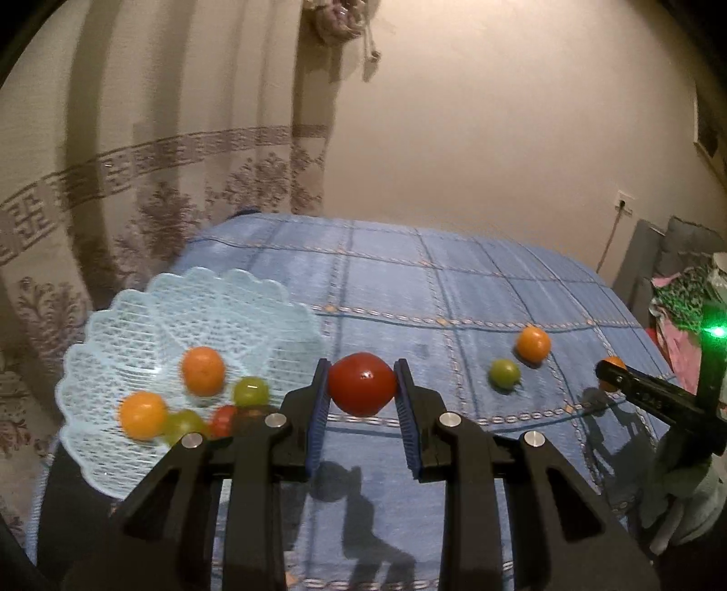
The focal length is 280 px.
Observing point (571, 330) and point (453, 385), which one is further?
point (571, 330)

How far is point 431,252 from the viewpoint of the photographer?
452mm

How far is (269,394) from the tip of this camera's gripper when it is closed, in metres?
0.095

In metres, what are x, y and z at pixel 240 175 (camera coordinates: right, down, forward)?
(-0.265, -0.271, 0.533)

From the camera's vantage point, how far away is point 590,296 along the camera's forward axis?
379mm

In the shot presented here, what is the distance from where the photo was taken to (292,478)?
62 millimetres

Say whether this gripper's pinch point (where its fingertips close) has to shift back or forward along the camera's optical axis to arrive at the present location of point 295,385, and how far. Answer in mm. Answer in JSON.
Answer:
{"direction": "forward", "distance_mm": 63}

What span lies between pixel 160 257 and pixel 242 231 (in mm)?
154

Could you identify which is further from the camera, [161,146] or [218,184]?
[218,184]

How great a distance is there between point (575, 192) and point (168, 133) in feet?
4.897

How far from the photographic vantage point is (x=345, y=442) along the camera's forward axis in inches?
7.16

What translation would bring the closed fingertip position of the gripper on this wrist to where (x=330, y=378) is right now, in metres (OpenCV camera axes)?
(-0.012, -0.003, -0.023)

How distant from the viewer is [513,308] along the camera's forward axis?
1.121ft

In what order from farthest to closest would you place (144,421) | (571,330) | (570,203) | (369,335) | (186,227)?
(570,203) > (186,227) > (571,330) > (369,335) > (144,421)

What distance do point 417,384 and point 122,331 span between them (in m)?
0.275

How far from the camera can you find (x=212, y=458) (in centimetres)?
6.1

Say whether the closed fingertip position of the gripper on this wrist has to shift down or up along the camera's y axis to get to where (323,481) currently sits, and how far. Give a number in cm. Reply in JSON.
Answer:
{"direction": "down", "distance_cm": 8.6}

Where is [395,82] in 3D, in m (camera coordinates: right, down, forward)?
(0.133, -0.836, 0.843)

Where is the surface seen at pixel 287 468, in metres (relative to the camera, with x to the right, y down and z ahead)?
(-0.019, 0.044, 0.061)

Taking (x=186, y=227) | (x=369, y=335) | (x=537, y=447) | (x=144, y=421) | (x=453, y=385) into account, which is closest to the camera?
(x=537, y=447)

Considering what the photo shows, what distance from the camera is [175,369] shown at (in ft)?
0.672

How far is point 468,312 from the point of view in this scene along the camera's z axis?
0.326 meters

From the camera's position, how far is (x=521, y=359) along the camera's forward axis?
26.9 cm

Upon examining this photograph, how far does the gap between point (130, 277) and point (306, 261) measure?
0.775ft

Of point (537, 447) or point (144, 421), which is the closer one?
point (537, 447)

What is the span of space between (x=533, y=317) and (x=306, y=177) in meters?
0.972

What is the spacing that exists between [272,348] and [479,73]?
1.216m
